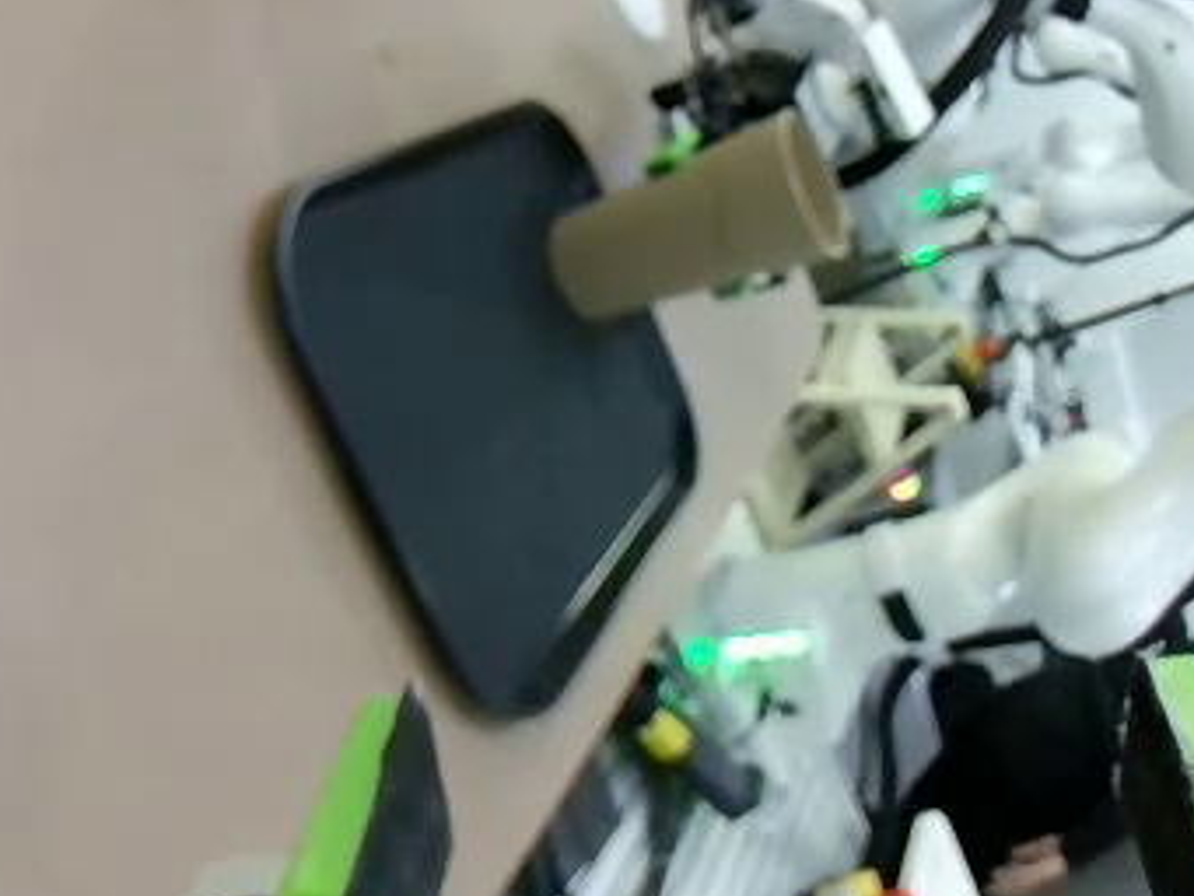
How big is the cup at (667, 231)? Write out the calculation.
Actual size ≈ 17.1 cm
Edges: (555, 269), (834, 176)
Apparent size = sqrt((834 - 555)^2 + (269 - 176)^2) = 294 px
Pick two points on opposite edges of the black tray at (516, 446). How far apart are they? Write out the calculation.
Actual size ≈ 26.1 cm
Edges: (396, 156), (597, 630)
Apparent size = sqrt((597 - 396)^2 + (630 - 156)^2) = 515 px
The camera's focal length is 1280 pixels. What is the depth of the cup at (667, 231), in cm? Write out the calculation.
Depth = focal length * actual size / apparent size = 1280 * 17.1 / 294 = 74.4 cm
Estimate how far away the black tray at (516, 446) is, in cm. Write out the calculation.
Depth = focal length * actual size / apparent size = 1280 * 26.1 / 515 = 64.9 cm
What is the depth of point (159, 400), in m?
0.434
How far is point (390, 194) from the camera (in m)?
0.612
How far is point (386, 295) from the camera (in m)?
0.585
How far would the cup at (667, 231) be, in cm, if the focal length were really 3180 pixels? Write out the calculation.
Depth = focal length * actual size / apparent size = 3180 * 17.1 / 294 = 185.0 cm
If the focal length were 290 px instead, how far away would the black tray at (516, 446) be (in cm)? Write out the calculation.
Depth = focal length * actual size / apparent size = 290 * 26.1 / 515 = 14.7 cm
